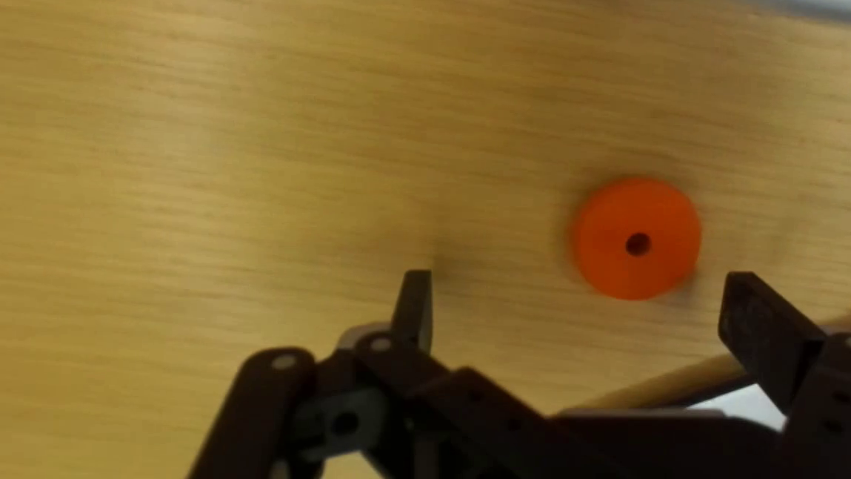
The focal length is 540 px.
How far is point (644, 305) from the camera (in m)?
0.171
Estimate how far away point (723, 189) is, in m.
0.161
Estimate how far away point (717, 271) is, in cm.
16.8
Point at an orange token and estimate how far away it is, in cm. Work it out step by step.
Location: (637, 225)
Endpoints: (572, 239), (700, 239)
Span in the image = 700 - 572 = 128 px
Real span ≈ 3.6 cm
Distance = focal length * real span / span in the image = 540 * 3.6 / 128 = 15.2 cm
